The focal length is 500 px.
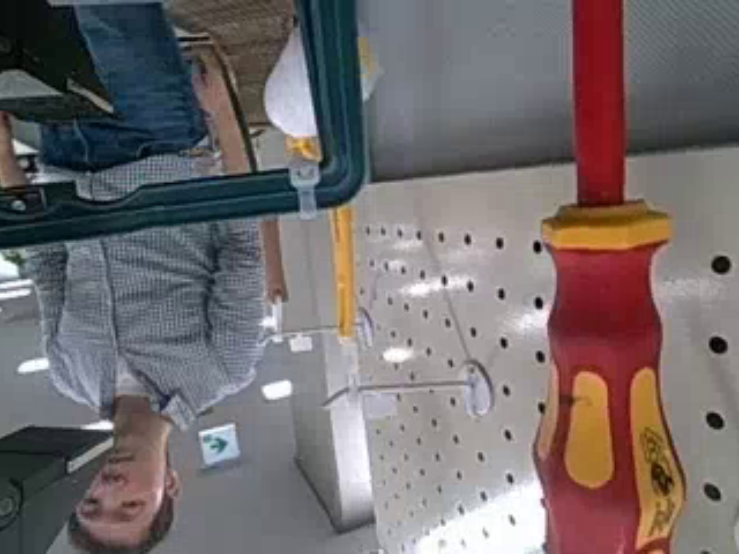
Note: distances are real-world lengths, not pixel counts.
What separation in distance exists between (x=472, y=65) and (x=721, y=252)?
8.00 inches

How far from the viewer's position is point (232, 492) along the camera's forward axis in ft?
9.763

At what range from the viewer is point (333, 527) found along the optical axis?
2668 millimetres

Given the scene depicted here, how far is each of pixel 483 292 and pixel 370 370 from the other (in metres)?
0.214

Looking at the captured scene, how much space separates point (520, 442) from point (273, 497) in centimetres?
296.9

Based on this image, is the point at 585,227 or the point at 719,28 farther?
the point at 719,28

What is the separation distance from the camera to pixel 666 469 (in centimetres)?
11.2

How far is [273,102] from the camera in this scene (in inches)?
10.26

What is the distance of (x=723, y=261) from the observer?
0.582ft

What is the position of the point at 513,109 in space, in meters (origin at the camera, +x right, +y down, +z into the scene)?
(0.084, -0.098, 0.298)

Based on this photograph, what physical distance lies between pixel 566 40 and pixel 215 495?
3.225m

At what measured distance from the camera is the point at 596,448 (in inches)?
4.43

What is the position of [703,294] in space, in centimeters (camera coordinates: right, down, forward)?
(11.9, 0.6, 18.5)

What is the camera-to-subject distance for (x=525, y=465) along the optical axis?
29.2cm

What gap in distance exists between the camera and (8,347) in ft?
10.641

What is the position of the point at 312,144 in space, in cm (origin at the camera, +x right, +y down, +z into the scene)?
(-3.4, -8.0, 30.0)

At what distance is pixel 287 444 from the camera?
3384mm

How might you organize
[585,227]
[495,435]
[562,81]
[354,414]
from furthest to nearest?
[354,414]
[495,435]
[562,81]
[585,227]

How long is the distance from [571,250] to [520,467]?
225 mm

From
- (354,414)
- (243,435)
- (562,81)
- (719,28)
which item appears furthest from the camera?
(243,435)

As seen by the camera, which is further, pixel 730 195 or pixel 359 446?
pixel 359 446

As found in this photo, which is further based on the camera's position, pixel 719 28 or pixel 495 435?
pixel 495 435

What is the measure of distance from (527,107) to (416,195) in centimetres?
9.6
